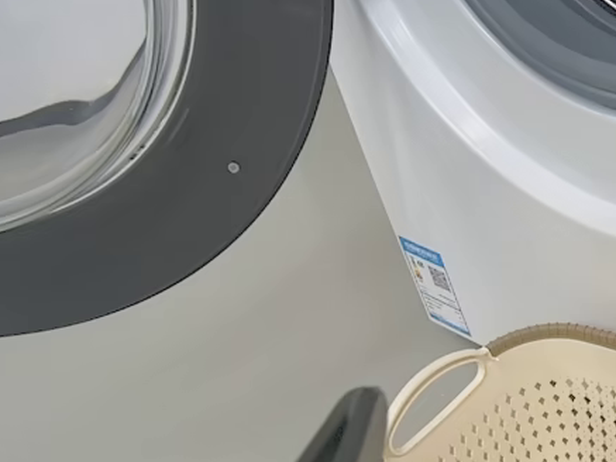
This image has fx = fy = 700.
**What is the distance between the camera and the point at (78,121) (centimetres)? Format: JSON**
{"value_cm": 47.3}

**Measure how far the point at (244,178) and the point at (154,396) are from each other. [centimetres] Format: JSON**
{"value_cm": 37.8}

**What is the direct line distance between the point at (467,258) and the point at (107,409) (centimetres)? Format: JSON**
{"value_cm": 45.2}

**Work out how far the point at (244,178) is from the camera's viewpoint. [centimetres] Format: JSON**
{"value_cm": 51.7}

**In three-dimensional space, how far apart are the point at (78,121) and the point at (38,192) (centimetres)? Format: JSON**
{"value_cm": 4.8}

